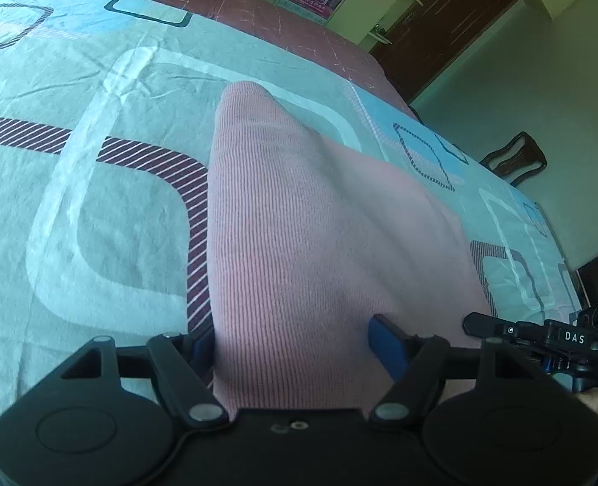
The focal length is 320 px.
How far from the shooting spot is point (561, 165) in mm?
1747

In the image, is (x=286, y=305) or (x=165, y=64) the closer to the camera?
(x=286, y=305)

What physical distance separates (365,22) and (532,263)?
226.9 cm

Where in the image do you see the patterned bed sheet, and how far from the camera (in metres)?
(95, 170), 0.149 metres

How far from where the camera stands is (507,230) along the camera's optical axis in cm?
50.5

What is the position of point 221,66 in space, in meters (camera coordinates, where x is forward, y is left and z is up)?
(0.270, 0.076, 0.174)

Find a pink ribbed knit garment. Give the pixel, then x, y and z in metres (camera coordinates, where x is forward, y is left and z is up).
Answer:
[307, 222], at (0.159, -0.004, 0.010)

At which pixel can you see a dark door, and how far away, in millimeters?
[447,22], 2288 millimeters

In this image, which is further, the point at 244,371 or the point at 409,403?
the point at 244,371

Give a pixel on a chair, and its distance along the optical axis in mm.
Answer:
(515, 162), 2087 mm

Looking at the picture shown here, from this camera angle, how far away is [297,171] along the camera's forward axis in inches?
6.86

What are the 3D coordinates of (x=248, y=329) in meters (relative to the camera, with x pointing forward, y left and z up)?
(0.123, 0.020, -0.035)

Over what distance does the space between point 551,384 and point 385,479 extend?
0.176 ft

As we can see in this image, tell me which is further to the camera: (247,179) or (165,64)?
(165,64)

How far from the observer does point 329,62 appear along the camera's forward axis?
114.4 centimetres

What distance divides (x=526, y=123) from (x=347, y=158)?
277.5 cm

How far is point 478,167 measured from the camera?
614 mm

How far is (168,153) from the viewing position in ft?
0.603

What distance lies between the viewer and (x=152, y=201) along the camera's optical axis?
0.161 m

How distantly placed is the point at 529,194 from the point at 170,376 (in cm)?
269.5

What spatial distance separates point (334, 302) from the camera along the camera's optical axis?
0.477ft
